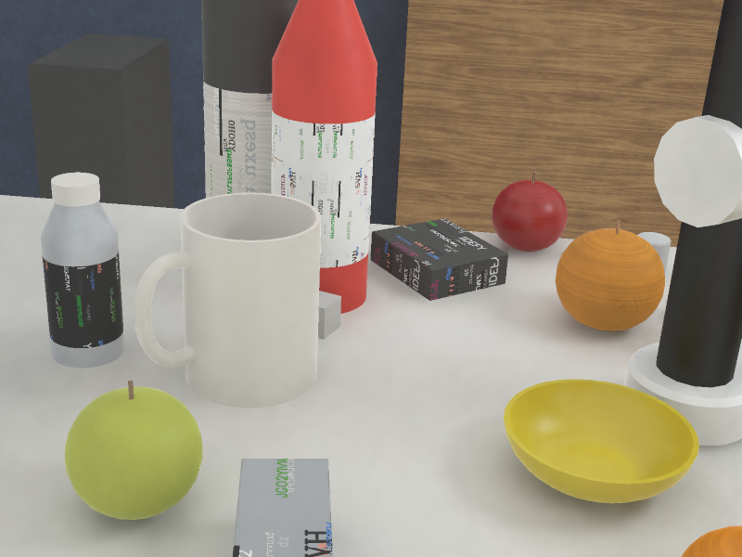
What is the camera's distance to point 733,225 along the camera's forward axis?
1.909ft

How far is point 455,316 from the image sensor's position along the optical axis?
2.563ft

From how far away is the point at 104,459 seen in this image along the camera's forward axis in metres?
0.502

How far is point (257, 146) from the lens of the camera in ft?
2.550

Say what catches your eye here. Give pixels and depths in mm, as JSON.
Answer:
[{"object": "box", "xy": [439, 258], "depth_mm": 813}, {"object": "bowl", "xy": [599, 439], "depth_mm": 621}]

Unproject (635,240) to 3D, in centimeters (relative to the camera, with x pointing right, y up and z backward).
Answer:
(19.5, 2.8, -74.4)

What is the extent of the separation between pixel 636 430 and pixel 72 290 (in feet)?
1.211

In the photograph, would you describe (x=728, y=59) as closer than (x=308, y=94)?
Yes

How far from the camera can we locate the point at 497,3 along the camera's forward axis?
246.8 cm

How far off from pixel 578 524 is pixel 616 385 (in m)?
0.110

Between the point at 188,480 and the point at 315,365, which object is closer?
the point at 188,480

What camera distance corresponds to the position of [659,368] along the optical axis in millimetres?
642

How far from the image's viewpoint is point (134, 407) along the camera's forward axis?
517 mm

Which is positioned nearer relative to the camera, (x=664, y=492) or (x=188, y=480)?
(x=188, y=480)

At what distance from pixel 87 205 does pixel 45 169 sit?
1666 mm

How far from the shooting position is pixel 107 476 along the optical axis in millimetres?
502

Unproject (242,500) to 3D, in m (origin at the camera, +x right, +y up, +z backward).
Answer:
(-0.063, -0.108, -0.492)

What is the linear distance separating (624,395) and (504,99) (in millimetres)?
2014
